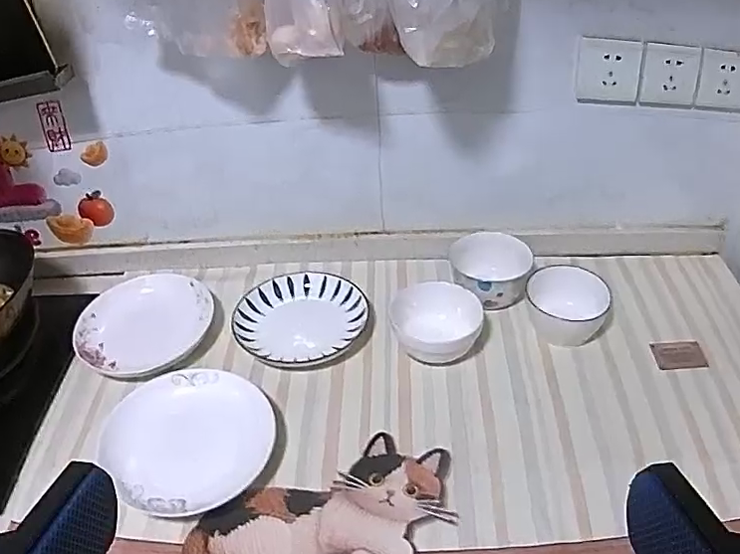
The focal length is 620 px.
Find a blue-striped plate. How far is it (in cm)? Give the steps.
Position in the image: (302, 317)
Edge pixels: (231, 320), (370, 320)
Size in pixels = 370 − 231 = 139 px
Real size ≈ 19.7 cm
Distance = focal length × real size / size in pixels = 620 × 19.7 / 139 = 87.9 cm
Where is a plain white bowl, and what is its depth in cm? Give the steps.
Position in the image: (436, 320)
Edge pixels: (391, 323), (485, 323)
Size in pixels = 485 − 391 = 94 px
Real size ≈ 12.4 cm
Distance = focal length × real size / size in pixels = 620 × 12.4 / 94 = 81.8 cm
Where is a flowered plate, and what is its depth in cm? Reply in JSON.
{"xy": [144, 322], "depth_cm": 88.4}
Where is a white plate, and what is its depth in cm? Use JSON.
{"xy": [187, 439], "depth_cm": 71.5}
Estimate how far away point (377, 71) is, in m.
0.787
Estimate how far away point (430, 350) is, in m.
0.762
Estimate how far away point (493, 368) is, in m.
0.786
